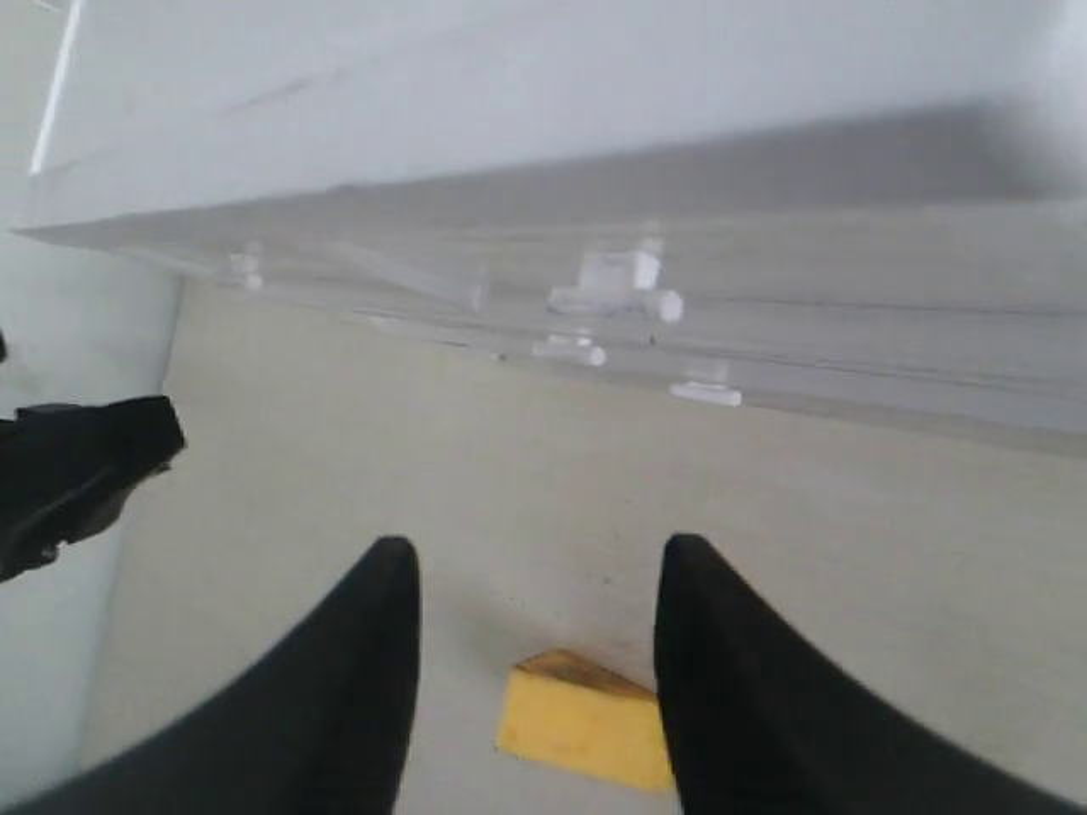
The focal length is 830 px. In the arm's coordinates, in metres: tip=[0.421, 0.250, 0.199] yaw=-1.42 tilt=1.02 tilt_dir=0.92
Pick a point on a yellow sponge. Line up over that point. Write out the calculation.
Yellow sponge: pixel (574, 717)
Going straight down, the gripper lands at: (1034, 623)
Error right in the picture ≈ -0.165 m
Error up in the picture ≈ -0.037 m
Picture right, in the arm's axes = (cos(yaw), sin(yaw)) = (cos(-1.42), sin(-1.42)) = (0.150, -0.989)
Picture up, in the arm's axes = (-sin(yaw), cos(yaw)) = (0.989, 0.150)
Move = error right * picture right + error up * picture up = -0.165 * (0.150, -0.989) + (-0.037) * (0.989, 0.150) = (-0.061, 0.158) m
New position = tip + move = (0.421, 0.250) + (-0.061, 0.158) = (0.360, 0.408) m
Distance to move = sqrt((-0.061)^2 + 0.158^2) = 0.169 m
Lined up before the move (within 0.02 m)? 0.169 >= 0.02, so no
